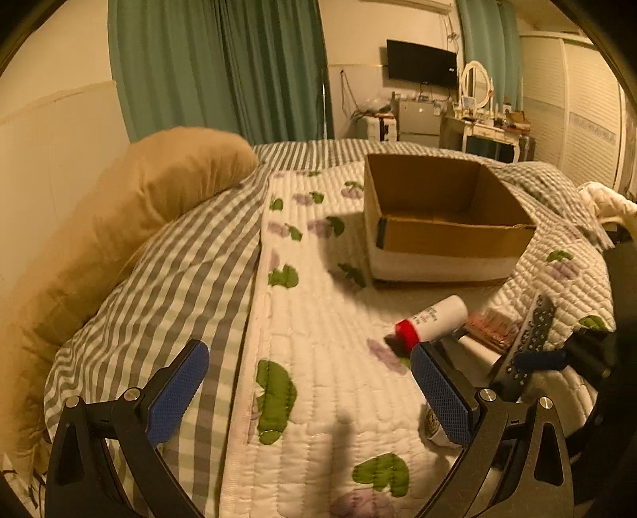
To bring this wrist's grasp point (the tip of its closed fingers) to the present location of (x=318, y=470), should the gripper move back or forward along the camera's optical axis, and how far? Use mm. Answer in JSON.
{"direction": "back", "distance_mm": 25}

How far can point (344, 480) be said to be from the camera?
0.339 feet

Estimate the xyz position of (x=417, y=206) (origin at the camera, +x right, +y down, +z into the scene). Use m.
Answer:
(0.196, -0.118, 0.401)

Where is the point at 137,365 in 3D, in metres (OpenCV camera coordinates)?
(-0.112, 0.061, 0.122)

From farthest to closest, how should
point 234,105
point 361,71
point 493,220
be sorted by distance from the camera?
point 234,105
point 361,71
point 493,220

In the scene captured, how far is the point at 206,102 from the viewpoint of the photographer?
4.559 ft

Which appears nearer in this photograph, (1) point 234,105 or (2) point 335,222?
(2) point 335,222

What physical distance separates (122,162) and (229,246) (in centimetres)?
20.3

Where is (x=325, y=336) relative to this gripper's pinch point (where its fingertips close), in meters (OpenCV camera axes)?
(0.013, 0.014, 0.052)

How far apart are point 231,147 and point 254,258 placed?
192 mm

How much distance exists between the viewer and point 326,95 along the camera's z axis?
74.70 inches

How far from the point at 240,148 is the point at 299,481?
0.383m

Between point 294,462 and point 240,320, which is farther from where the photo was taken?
point 240,320

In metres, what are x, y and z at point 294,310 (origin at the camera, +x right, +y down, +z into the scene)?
(-0.012, 0.030, 0.191)

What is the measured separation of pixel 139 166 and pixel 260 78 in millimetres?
2359

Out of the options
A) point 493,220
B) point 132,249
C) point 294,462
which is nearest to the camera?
point 294,462

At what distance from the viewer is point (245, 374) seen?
0.131 meters

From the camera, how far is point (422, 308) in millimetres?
278

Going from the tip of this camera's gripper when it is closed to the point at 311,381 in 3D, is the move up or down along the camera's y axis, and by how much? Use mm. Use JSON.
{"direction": "down", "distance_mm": 33}

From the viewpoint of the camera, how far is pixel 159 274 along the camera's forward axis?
0.641 feet

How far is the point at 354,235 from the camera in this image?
37.6cm

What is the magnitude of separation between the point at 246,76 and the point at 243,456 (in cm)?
266.3

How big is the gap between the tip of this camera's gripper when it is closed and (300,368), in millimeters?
31

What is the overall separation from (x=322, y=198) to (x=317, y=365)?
0.365 meters

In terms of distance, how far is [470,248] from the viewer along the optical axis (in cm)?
23.1

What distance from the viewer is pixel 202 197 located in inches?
12.12

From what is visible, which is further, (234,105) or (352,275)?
(234,105)
